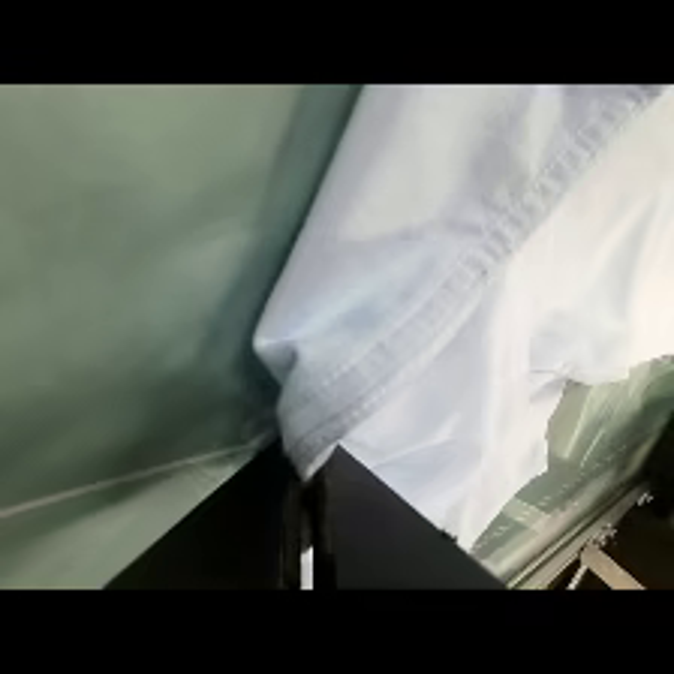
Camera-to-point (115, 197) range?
10 cm, roughly.
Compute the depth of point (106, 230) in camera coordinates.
I'd say 10 cm.
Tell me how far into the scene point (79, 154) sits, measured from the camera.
The camera is 10 cm from point (79, 154).
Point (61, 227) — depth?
The depth is 10 cm.
